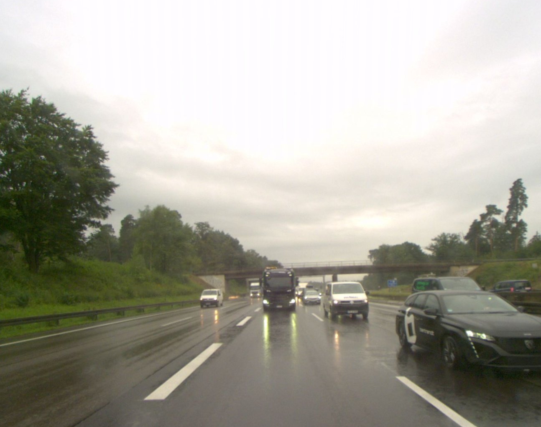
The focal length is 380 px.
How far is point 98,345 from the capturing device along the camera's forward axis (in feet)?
39.6

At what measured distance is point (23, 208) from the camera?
31637 mm

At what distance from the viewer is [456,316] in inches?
327

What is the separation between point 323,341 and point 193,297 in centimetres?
4527

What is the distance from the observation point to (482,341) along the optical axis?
6.22 meters

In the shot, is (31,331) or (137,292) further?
(137,292)

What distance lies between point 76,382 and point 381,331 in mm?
10083

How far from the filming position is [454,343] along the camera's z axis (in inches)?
251

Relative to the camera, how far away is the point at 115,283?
38.4 meters

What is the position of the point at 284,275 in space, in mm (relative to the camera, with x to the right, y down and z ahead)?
(1029, 4749, 28497)

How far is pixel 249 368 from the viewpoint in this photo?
766 cm

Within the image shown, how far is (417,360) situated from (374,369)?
53.5 inches

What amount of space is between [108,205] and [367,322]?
84.9ft

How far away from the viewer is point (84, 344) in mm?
12458

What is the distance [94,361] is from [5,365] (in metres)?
2.22

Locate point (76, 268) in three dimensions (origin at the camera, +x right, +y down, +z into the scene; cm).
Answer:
(-1768, 517, 3461)

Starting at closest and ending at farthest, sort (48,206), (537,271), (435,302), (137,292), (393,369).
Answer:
1. (393,369)
2. (435,302)
3. (48,206)
4. (137,292)
5. (537,271)

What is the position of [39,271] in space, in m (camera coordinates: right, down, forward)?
(-19.72, 5.05, 32.40)

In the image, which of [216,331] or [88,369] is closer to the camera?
[88,369]

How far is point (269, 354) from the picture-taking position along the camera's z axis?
9172mm

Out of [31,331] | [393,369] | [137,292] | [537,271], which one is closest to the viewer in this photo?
[393,369]

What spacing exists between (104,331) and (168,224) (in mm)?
51694
